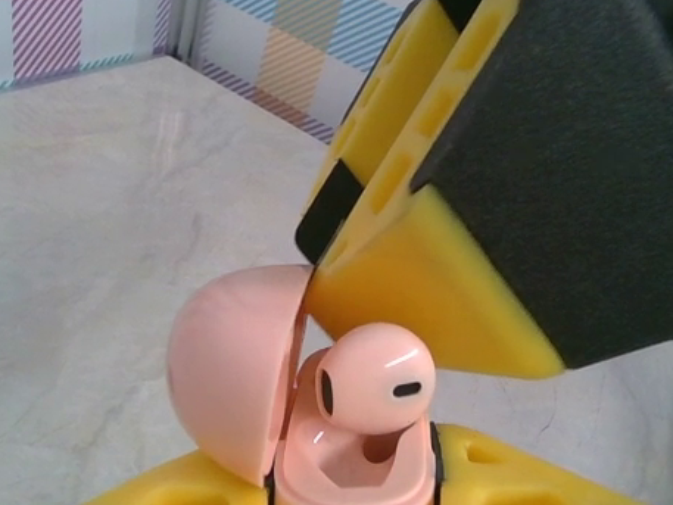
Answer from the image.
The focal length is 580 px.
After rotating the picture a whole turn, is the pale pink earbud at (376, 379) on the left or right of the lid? Right
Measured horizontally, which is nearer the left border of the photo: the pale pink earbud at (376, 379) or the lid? The lid
